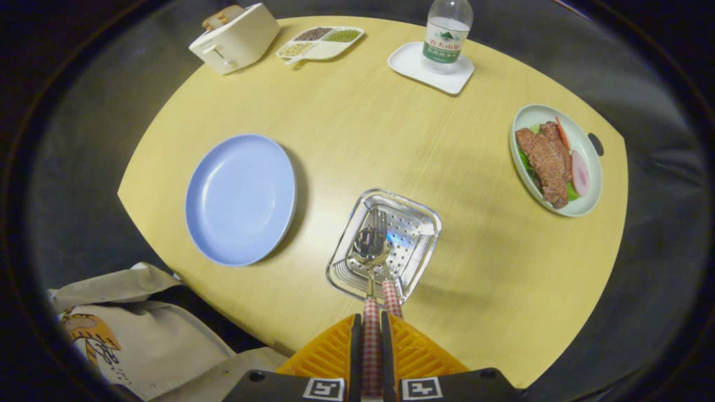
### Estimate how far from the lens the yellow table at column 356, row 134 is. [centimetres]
Looks like 32.8 centimetres.

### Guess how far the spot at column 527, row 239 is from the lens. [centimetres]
Approximately 26.6 centimetres.

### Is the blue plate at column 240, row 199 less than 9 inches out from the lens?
nope

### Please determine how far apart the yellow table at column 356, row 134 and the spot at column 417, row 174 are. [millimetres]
Around 112 millimetres, point to point.

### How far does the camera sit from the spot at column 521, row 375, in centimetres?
The camera is 21.2 centimetres from the spot at column 521, row 375.

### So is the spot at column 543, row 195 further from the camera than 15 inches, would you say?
nope

